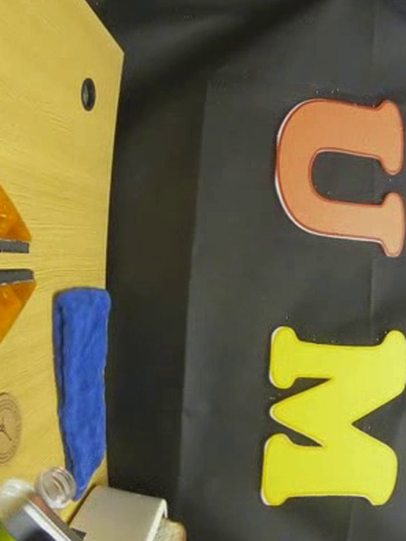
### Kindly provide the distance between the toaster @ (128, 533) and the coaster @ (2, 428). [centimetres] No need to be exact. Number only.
30

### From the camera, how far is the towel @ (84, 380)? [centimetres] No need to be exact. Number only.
62

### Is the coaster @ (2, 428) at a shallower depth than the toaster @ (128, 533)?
yes

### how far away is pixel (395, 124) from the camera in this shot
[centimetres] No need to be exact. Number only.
76

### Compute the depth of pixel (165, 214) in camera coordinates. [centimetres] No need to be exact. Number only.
76

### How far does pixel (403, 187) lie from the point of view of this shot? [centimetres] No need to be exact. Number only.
76

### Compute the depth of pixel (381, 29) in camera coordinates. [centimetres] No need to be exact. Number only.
73

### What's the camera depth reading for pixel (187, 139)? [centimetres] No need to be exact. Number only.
76

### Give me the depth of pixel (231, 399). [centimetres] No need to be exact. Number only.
73

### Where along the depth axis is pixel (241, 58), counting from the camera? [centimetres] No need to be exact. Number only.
75

